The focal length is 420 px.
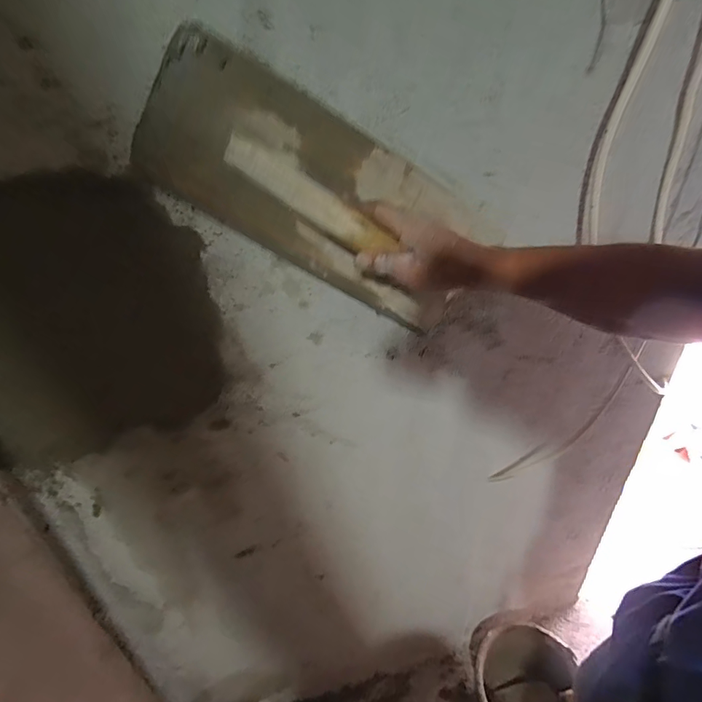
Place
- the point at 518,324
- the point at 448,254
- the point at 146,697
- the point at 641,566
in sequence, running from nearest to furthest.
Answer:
the point at 448,254 < the point at 518,324 < the point at 146,697 < the point at 641,566

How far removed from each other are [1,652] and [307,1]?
77.0cm

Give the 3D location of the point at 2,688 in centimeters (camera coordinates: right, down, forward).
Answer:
(-39.8, 38.6, 48.3)

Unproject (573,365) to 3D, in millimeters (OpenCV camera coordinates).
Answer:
(367, 25, 698)

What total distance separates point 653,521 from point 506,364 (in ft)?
4.57

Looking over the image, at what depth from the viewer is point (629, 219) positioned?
60.8 cm

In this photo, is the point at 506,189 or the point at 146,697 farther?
the point at 146,697

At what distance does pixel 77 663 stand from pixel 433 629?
0.81 metres

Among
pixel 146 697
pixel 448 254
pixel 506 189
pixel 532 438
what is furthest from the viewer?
pixel 146 697

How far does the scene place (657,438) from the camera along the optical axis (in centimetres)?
160.0

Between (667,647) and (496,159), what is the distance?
482 millimetres

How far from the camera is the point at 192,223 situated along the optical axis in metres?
0.44

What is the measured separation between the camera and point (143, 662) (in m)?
0.82

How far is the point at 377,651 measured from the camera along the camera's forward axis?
1.08 meters

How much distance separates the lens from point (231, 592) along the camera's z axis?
30.51 inches

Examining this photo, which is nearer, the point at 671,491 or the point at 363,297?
the point at 363,297

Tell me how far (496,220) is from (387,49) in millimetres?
222

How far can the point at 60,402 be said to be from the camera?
500 millimetres

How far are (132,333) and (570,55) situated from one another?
57.9 centimetres

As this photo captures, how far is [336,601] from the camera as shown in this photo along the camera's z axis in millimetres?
910

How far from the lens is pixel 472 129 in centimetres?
46.6

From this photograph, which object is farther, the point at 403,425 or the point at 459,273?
the point at 403,425

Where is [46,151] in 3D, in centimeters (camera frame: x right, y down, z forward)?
(-27.0, -17.7, 37.5)
